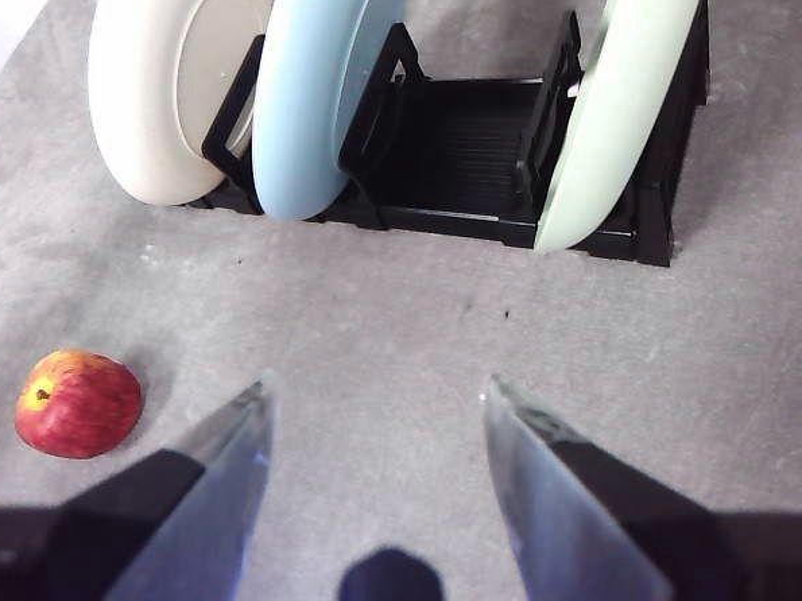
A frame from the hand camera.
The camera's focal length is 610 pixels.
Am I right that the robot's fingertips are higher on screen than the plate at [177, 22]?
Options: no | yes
no
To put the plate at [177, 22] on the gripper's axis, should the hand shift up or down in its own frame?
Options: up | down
up
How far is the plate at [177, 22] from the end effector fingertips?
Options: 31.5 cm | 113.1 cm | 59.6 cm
31.5 cm
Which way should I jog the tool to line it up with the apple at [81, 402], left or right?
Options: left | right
left
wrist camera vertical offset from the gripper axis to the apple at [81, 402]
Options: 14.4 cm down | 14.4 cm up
14.4 cm down
